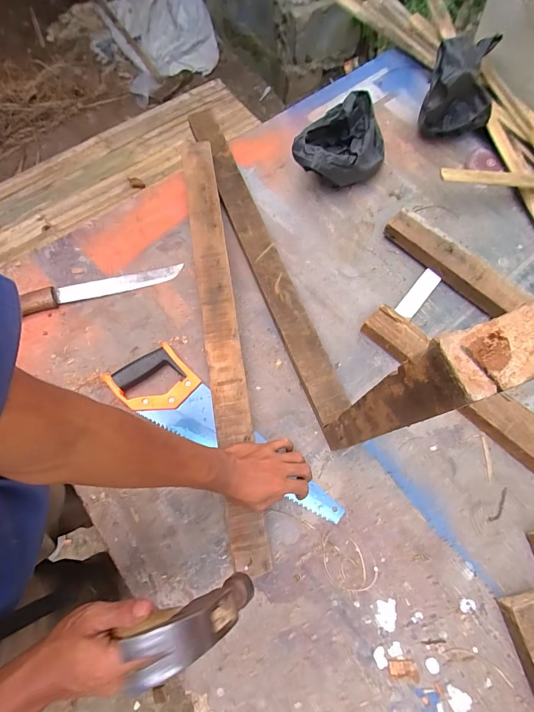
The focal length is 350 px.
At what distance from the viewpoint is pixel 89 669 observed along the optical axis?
0.313m

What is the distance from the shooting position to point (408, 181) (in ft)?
2.480

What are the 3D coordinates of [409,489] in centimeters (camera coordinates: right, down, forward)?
(22.7, 21.1, 55.1)

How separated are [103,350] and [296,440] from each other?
0.378 meters

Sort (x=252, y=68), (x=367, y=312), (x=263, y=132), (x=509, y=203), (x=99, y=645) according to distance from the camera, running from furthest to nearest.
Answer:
1. (x=252, y=68)
2. (x=263, y=132)
3. (x=509, y=203)
4. (x=367, y=312)
5. (x=99, y=645)

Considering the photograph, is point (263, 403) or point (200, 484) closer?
point (200, 484)

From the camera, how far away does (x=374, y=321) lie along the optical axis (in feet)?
1.968

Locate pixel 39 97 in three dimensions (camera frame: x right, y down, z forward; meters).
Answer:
(-1.155, -1.313, 1.763)

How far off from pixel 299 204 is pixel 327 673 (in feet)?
2.610

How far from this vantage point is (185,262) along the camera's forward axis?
69.6 cm

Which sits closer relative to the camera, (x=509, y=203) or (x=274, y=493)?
(x=274, y=493)

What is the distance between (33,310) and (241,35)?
6.824 ft

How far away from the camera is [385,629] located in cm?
48.4

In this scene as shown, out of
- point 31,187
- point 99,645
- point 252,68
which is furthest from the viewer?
point 252,68

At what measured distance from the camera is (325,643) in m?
0.477

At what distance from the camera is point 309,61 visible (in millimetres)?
1792

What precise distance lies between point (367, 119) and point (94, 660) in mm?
919

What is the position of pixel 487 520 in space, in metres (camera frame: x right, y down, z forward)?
(0.335, 0.250, 0.528)

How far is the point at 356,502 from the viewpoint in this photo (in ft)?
1.775

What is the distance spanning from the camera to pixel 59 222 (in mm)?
1077

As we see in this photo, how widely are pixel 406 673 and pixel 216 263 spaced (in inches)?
26.39

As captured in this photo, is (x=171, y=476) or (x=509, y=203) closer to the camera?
(x=171, y=476)

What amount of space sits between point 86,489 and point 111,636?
25.4 centimetres
